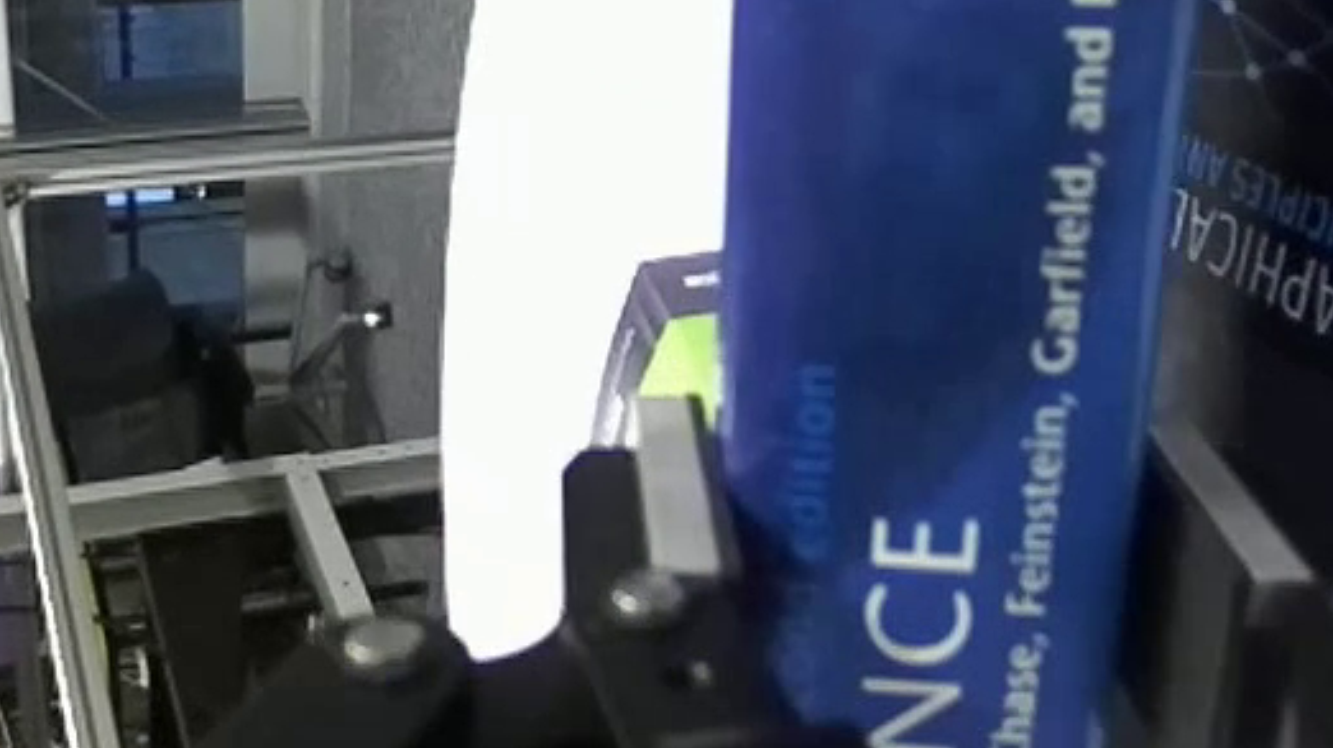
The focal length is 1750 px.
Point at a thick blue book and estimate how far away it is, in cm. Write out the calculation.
Pixel: (976, 19)
Edge pixels: (728, 122), (1177, 142)
Size in pixels = √((1177 − 728)² + (142 − 122)²) = 449 px
Actual size ≈ 3.4 cm
Depth = focal length × actual size ÷ size in pixels = 1750 × 3.4 ÷ 449 = 13.3 cm
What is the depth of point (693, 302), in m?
0.558
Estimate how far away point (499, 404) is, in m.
0.867
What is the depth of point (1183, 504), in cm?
14.2
